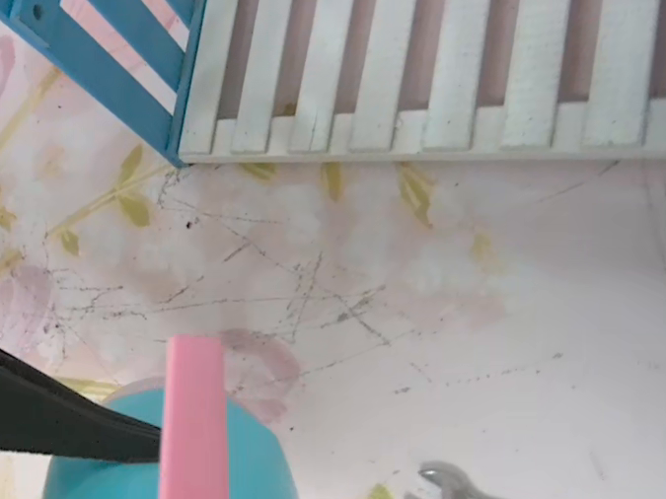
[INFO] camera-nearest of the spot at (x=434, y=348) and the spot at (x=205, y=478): spot at (x=205, y=478)
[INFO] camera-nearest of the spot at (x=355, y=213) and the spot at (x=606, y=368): spot at (x=606, y=368)
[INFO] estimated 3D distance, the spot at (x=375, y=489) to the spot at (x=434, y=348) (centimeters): 6.5
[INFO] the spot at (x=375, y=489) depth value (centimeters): 30.8
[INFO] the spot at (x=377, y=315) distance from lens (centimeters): 33.1
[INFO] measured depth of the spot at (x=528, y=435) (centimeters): 30.0
